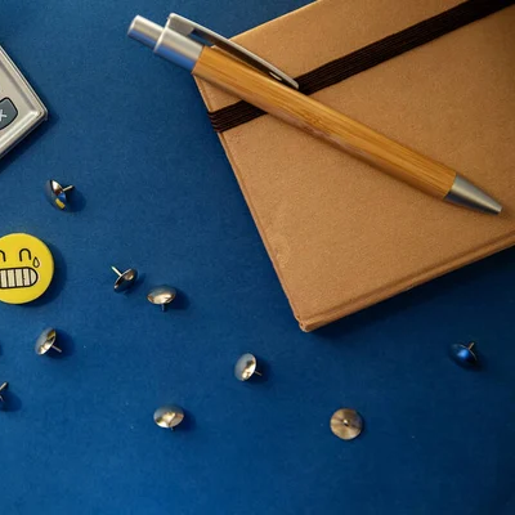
Can you estimate how long the pen clip at x=228, y=48 is? Report lengths in centimeters. Roughly is fine. Say it as you would aloud.
Five centimetres.

What gripper opening do I need for the wooden pen at x=301, y=107? Report lengths in centimeters. Roughly is fine. Say it as you would aloud.
One centimetre.

Give me the depth of the wooden pen at x=301, y=107. Report lengths in centimeters. Roughly is fine. Say it as you would aloud.
Thirty-six centimetres.

